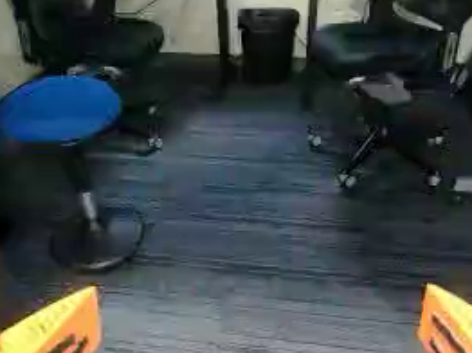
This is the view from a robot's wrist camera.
Please tell me the depth of the black bin as seen from the camera. (Unit: centimetres) Write numbers in words.
Answer:
Two hundred fifty-one centimetres.
Is the width of the black bin above 20 centimetres? Write 1 for yes and 0 for no.
Answer:
1
